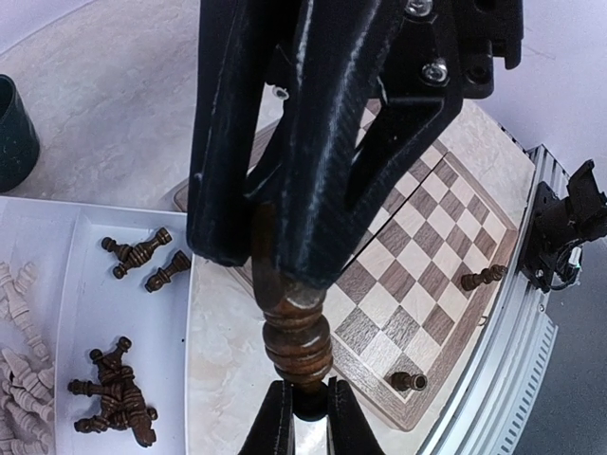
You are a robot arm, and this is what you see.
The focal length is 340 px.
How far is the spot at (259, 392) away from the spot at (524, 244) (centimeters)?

38.9 cm

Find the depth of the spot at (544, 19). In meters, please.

It's about 0.374 m away.

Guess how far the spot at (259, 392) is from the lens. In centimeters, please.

Looks like 25.0 cm.

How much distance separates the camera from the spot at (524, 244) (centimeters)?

Looks like 39.7 cm.

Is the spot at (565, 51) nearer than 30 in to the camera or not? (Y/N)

Y.

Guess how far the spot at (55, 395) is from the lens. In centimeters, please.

Roughly 17.4 cm.

